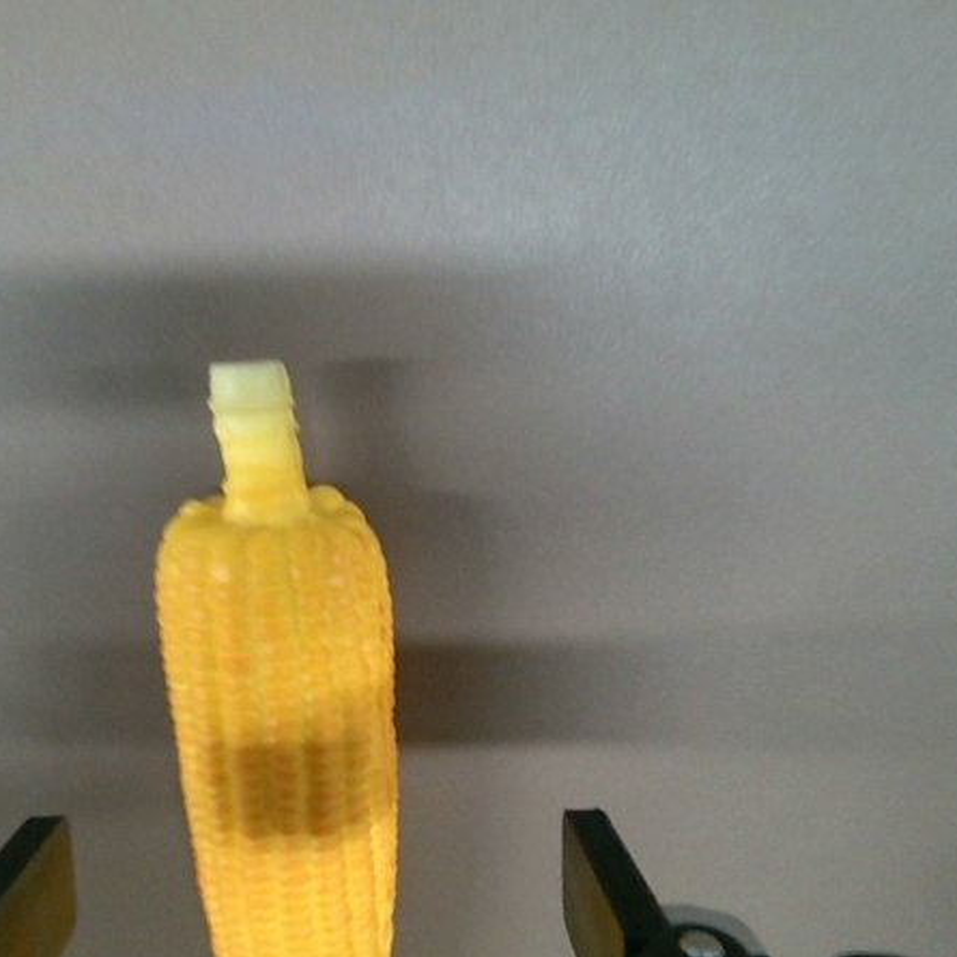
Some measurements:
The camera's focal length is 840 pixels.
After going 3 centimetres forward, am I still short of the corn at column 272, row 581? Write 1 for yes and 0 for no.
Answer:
0
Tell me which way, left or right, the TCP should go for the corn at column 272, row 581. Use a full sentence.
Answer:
Aligning the TCP with the corn at column 272, row 581 requires a shift to the left.
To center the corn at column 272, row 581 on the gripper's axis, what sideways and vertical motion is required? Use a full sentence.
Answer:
The gripper should go 1.0 centimetres to the left and 4.6 centimetres up.
